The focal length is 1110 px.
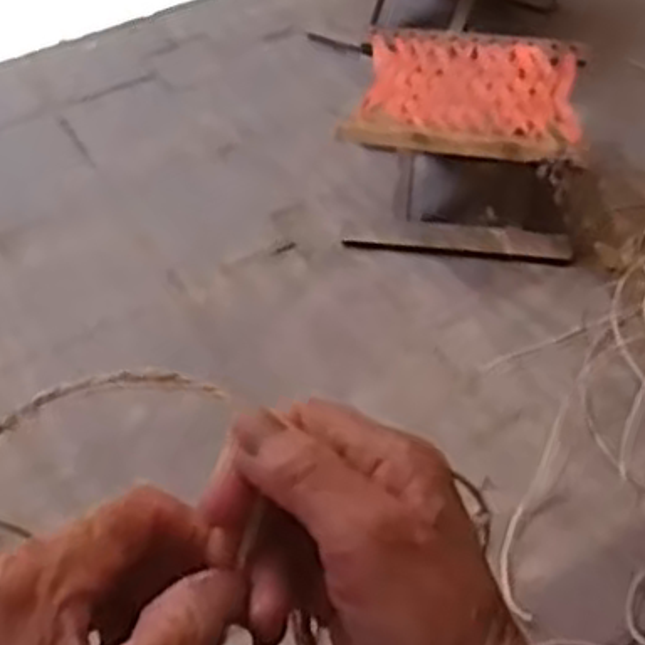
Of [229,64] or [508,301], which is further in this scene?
[229,64]

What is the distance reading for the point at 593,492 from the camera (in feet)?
3.808

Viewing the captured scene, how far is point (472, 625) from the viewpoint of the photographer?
31.6cm

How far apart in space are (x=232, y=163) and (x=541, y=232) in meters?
0.431

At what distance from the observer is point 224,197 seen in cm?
148.4

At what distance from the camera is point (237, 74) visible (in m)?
1.645

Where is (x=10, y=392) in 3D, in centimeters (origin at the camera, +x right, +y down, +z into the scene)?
(-31.7, 6.8, 118.9)

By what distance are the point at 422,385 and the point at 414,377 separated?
0.016 m

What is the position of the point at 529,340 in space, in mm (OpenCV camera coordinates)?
(244, 20, 1303)

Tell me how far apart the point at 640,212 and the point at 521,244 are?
0.195 metres

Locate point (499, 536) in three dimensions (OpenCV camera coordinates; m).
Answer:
(0.174, 0.208, 1.102)

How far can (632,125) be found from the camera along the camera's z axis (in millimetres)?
1601

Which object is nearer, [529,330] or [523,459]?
[523,459]

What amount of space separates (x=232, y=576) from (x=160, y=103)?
1.319 metres

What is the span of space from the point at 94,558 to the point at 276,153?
1.218 m

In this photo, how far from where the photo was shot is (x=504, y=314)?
4.365ft

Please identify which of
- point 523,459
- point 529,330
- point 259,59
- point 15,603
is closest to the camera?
point 15,603

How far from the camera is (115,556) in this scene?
0.342 meters

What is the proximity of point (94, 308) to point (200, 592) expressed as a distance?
1.053m

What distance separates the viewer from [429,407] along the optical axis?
1.206 m

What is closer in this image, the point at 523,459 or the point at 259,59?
the point at 523,459

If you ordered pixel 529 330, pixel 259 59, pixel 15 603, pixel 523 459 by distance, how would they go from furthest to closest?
1. pixel 259 59
2. pixel 529 330
3. pixel 523 459
4. pixel 15 603

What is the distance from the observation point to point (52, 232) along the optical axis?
1438 mm
